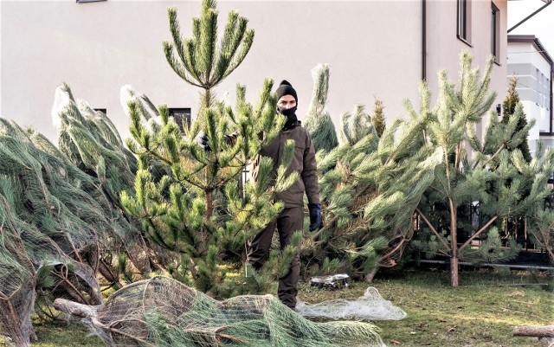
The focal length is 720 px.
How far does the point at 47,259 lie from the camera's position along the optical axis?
5.15 m

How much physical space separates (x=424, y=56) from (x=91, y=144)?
865cm

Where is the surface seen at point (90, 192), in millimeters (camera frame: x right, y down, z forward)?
(-1615, 165, 6270)

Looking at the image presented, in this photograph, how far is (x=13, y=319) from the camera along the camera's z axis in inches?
189

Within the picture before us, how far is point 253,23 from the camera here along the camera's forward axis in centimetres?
1473

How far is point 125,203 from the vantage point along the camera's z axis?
200 inches

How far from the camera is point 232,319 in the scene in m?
4.50

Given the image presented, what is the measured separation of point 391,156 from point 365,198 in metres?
0.52

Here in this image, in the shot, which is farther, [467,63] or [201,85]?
[467,63]

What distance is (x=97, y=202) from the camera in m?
6.19

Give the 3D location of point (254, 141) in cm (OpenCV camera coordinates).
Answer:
(-15, -22, 507)

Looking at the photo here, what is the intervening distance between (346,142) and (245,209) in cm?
208

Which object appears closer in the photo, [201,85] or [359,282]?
[201,85]

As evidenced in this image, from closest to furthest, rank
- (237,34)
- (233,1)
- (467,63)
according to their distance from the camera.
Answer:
1. (237,34)
2. (467,63)
3. (233,1)

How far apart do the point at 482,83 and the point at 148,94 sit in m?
9.17

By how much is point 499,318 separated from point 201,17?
364 cm

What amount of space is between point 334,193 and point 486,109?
2611 millimetres

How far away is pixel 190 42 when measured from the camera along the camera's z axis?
5.24 m

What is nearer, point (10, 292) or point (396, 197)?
point (10, 292)

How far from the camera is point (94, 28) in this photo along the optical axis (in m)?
16.4

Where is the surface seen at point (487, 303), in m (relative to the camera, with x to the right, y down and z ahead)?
(2.06, 1.27, 7.07)

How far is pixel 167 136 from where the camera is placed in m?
4.98

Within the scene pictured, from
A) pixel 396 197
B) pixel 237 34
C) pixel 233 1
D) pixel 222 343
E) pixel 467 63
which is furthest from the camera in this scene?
pixel 233 1
